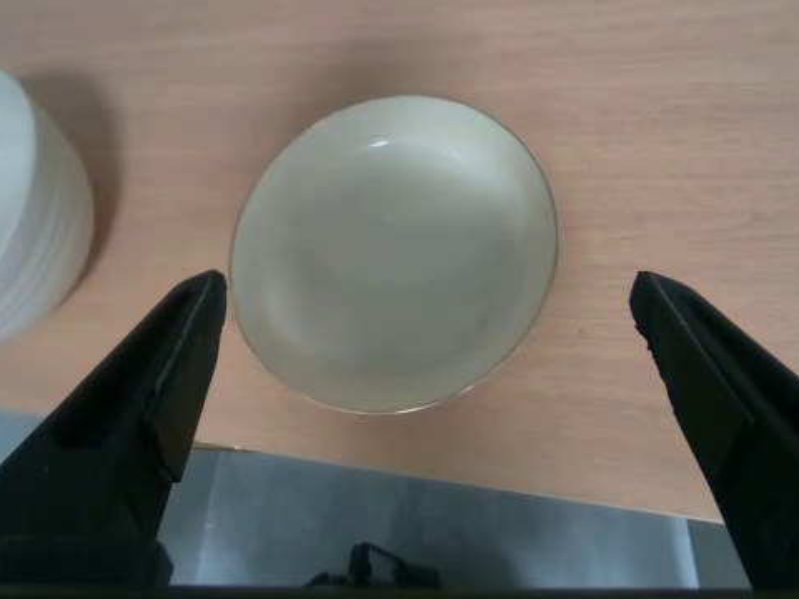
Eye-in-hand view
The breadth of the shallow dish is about 0.142 m.
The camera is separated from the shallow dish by 0.245 m.
